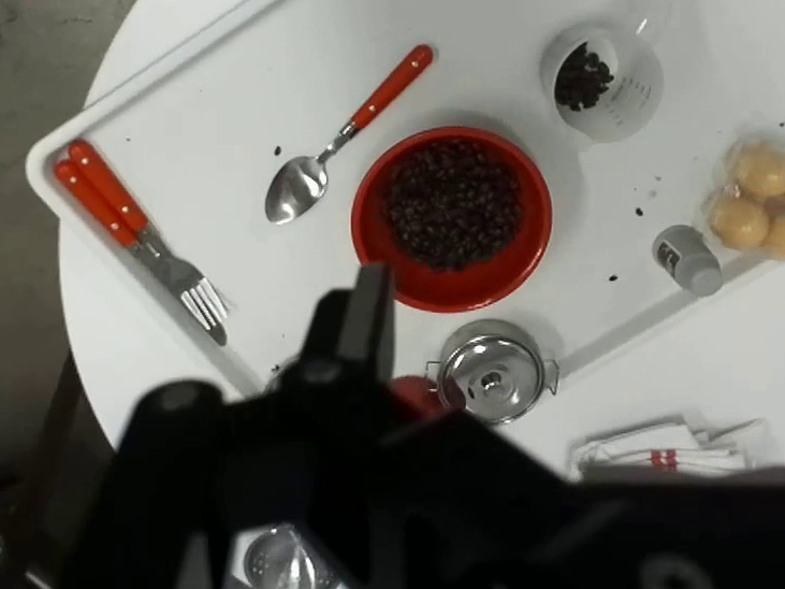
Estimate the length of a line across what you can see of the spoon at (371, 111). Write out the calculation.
Actual span ≈ 20.3 cm
Edge pixels: (267, 216), (432, 51)
Apparent span = sqrt((432 - 267)^2 + (216 - 51)^2) = 233 px
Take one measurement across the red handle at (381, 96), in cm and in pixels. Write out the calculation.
Actual span ≈ 8.9 cm
Edge pixels: (355, 124), (430, 48)
Apparent span = sqrt((430 - 355)^2 + (124 - 48)^2) = 107 px
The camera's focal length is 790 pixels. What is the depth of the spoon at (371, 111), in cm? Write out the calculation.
Distance from the camera = focal length * actual span / apparent span = 790 * 20.3 / 233 = 68.8 cm
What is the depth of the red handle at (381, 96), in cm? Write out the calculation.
Distance from the camera = focal length * actual span / apparent span = 790 * 8.9 / 107 = 65.7 cm
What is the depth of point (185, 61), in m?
0.62
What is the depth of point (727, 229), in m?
0.68
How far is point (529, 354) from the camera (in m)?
0.74
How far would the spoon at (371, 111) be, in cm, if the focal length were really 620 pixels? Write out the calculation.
Distance from the camera = focal length * actual span / apparent span = 620 * 20.3 / 233 = 54.0 cm
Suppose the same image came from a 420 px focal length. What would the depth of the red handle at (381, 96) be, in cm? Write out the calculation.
Distance from the camera = focal length * actual span / apparent span = 420 * 8.9 / 107 = 34.9 cm
